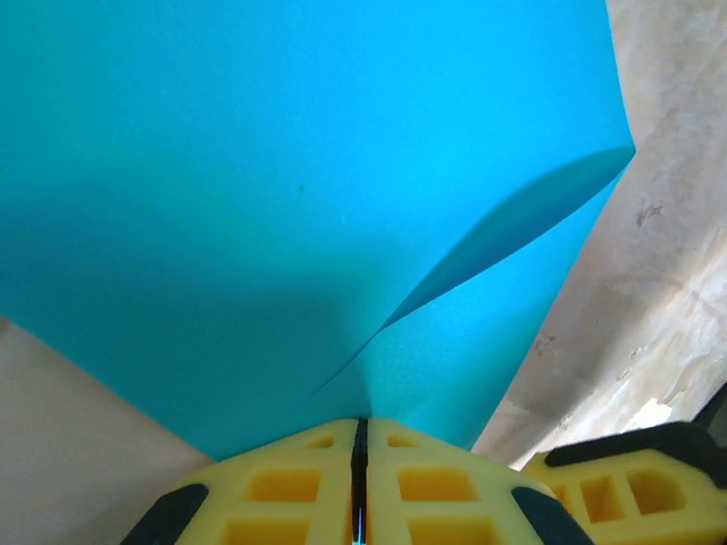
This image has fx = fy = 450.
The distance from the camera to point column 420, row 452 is 7.4cm.
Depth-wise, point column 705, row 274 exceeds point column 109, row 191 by 14.4cm.
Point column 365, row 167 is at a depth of 6.8cm.
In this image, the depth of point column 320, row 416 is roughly 8.3cm.
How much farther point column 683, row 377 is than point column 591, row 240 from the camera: 12.2cm.
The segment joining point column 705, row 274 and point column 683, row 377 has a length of 7.9cm.
